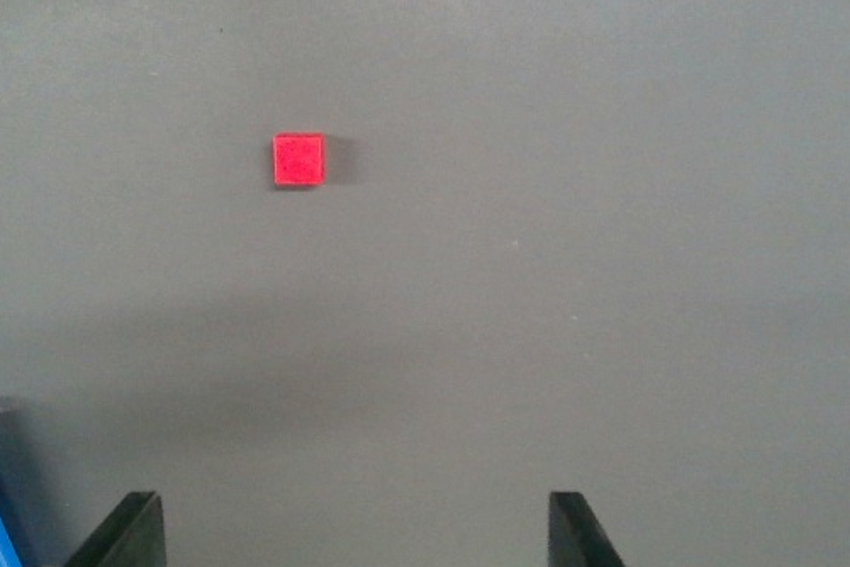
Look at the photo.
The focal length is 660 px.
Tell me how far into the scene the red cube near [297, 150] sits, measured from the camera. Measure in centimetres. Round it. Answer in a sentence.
The camera is 50 cm from the red cube near [297, 150].
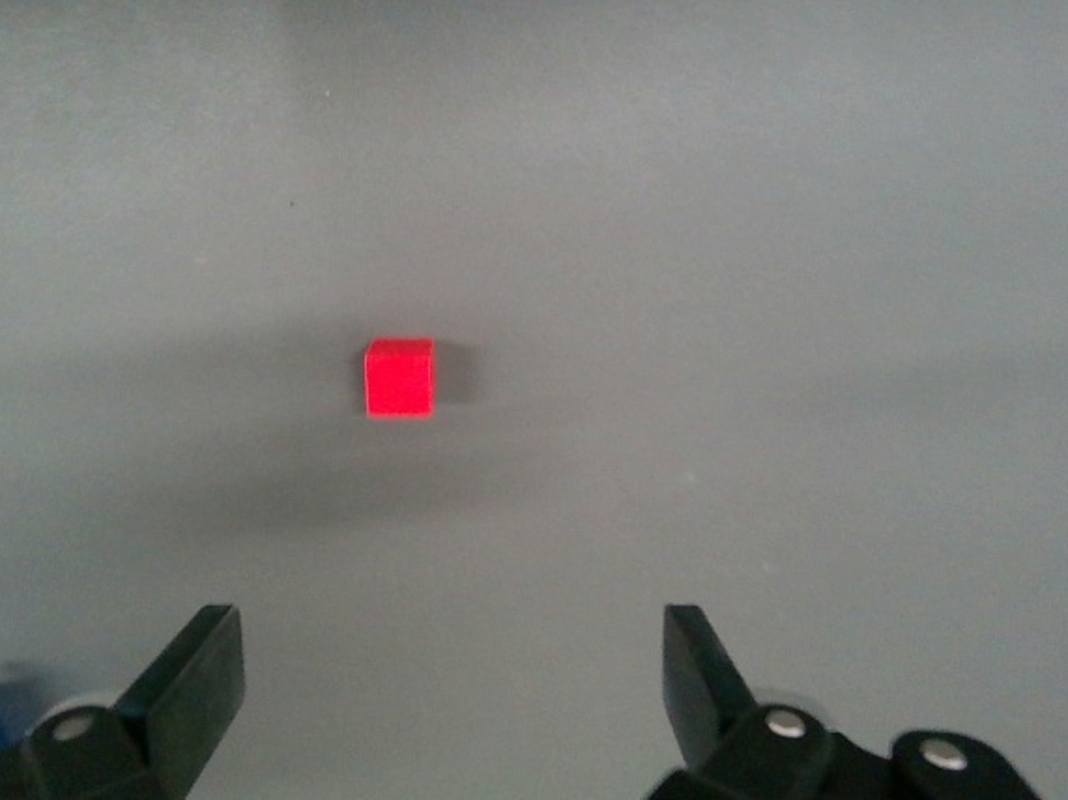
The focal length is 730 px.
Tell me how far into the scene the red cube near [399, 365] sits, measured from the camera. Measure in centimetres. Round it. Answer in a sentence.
The camera is 39 cm from the red cube near [399, 365].
